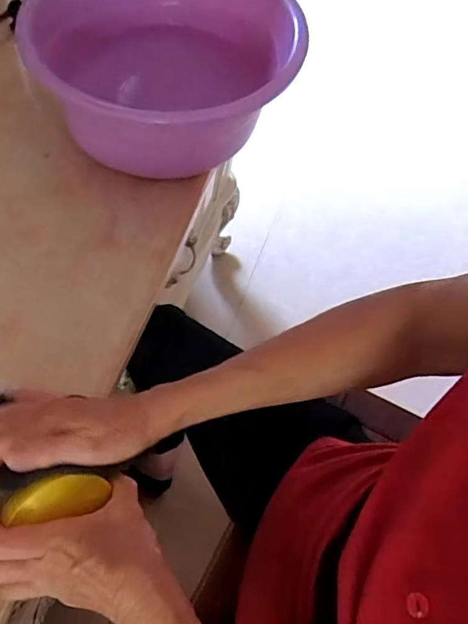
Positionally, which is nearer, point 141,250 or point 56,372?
point 56,372

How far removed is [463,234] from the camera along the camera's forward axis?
5.126ft

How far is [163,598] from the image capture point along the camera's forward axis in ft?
0.917

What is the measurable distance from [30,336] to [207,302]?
739 mm

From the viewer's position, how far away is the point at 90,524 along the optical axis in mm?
300

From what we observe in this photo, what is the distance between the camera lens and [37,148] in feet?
2.179

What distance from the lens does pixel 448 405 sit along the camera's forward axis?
30.4 cm

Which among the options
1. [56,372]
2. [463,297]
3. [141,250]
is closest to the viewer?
[463,297]

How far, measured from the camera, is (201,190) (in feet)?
2.226

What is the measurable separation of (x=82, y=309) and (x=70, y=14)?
1.377ft

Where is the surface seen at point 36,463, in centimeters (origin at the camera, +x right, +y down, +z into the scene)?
(-13.7, 10.4, 30.3)

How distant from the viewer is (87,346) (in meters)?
0.525

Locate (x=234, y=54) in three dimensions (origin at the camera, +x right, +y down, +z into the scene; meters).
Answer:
(-0.016, -0.392, 0.822)

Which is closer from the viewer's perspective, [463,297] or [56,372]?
[463,297]

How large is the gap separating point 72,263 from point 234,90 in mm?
444

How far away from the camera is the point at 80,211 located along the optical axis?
615 millimetres

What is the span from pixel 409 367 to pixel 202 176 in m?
0.381

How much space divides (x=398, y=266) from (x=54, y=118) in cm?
110.4

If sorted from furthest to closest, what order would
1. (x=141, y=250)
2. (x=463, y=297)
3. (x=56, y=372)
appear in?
(x=141, y=250)
(x=56, y=372)
(x=463, y=297)

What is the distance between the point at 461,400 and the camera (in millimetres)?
298

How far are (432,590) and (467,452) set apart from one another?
7.4 cm

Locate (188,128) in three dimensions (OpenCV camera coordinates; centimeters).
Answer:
(-6.0, -19.4, 55.5)
